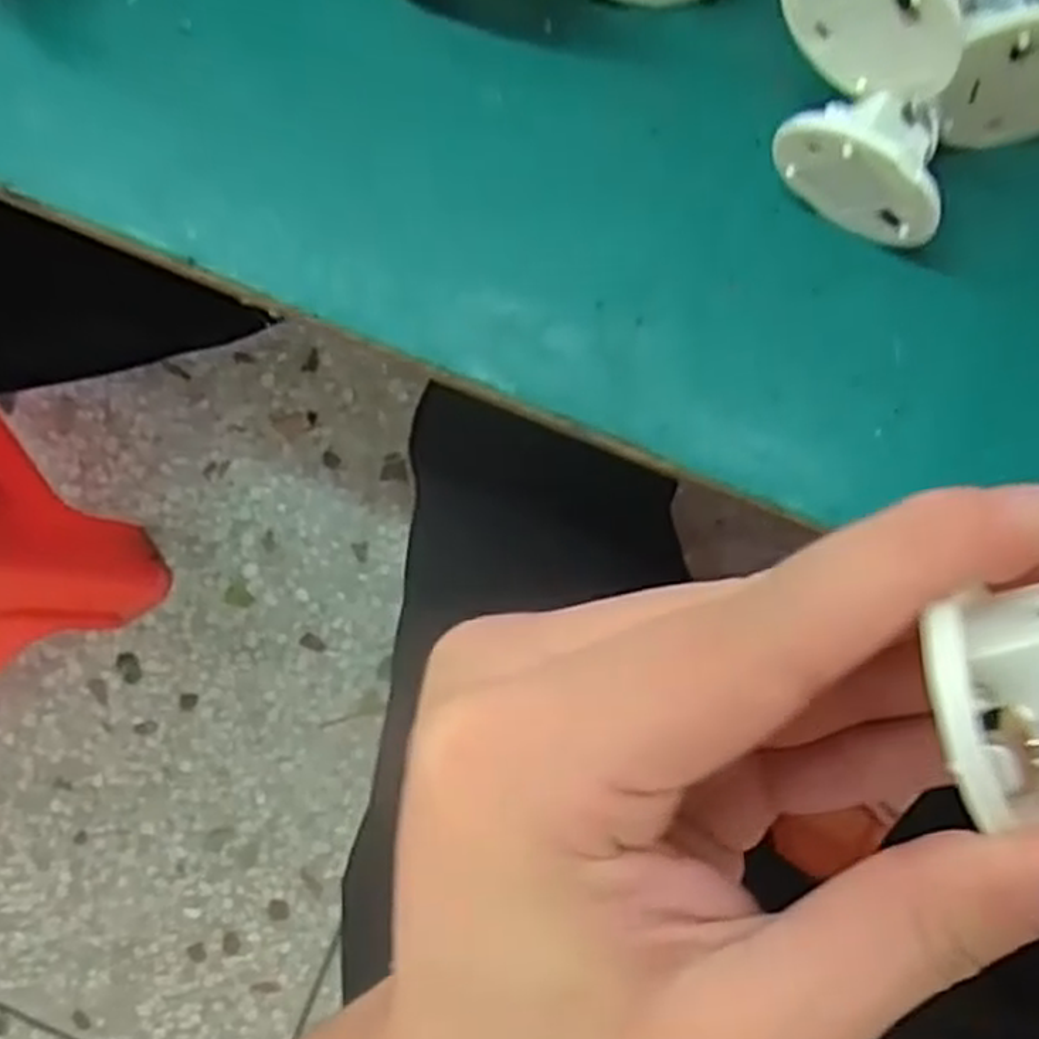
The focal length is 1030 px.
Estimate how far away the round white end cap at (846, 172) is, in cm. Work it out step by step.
Edges: (771, 155), (933, 155)
True size ≈ 3.5 cm
Apparent size = 933 - 771 = 162 px
Depth = focal length · true size / apparent size = 1030 · 3.5 / 162 = 22.3 cm
